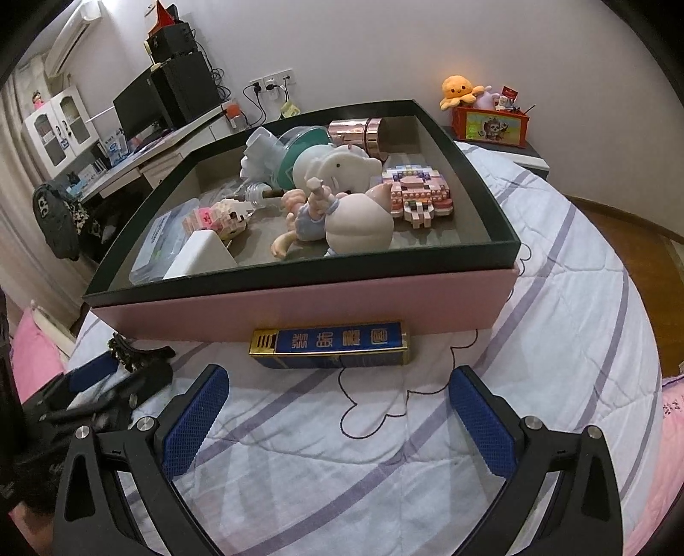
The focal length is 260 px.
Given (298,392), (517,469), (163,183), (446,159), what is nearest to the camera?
(517,469)

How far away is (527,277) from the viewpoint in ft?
0.422

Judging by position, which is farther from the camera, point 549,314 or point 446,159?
point 446,159

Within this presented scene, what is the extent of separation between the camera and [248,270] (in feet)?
0.323

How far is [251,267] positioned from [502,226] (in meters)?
0.102

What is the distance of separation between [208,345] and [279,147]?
17.3cm

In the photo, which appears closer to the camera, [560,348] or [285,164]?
[560,348]

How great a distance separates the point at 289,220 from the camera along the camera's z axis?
0.177m

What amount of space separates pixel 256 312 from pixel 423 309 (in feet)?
0.244

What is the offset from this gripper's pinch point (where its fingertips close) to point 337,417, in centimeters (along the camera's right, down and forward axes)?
(-0.1, 2.1, -1.7)

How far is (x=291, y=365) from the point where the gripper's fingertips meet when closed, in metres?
0.024

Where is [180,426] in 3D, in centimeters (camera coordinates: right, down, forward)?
(-5.0, 4.3, 6.6)

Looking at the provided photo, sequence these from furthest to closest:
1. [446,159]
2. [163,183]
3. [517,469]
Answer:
[163,183], [446,159], [517,469]

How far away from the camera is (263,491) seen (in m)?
0.094

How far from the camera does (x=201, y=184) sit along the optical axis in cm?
28.5

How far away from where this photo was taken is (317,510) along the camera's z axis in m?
0.086

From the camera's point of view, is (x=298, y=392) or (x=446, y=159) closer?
(x=298, y=392)

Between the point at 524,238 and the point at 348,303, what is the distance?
0.136 metres

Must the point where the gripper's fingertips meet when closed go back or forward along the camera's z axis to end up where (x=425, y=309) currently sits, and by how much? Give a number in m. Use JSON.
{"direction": "back", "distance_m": 0.020}

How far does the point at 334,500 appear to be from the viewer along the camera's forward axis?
88 mm

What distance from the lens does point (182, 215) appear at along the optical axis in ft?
0.643

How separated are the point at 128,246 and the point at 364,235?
0.209m

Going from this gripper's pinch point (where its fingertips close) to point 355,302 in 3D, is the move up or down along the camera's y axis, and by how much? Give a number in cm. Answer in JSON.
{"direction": "up", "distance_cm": 3.3}

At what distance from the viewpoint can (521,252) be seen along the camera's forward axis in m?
0.139

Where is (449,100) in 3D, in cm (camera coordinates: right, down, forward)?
(45.7, -77.9, 78.1)

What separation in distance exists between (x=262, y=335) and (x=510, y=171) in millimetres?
253

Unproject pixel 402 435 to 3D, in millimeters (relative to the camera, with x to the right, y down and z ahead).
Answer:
(29, 62, 100)
